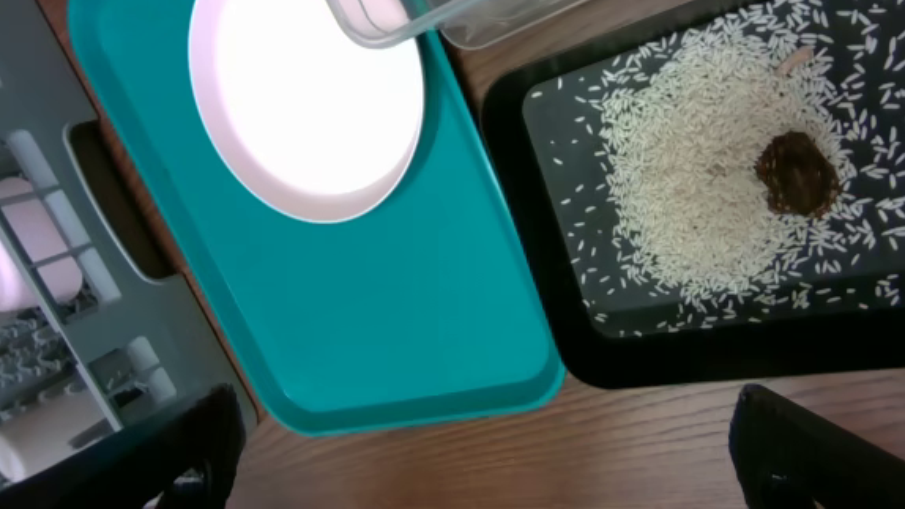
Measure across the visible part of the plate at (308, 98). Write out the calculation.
Actual size ≈ 18.3 cm
Edge pixels: (196, 4), (402, 175)
Size in the image = √((402 - 196)² + (175 - 4)²) = 268 px
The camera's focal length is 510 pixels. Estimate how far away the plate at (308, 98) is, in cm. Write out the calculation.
Distance from the camera = focal length · actual size / size in the image = 510 · 18.3 / 268 = 34.8 cm
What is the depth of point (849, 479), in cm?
6.5
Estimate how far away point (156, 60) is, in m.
0.397
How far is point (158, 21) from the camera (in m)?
0.384
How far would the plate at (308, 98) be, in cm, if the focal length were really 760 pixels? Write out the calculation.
Distance from the camera = focal length · actual size / size in the image = 760 · 18.3 / 268 = 51.9 cm
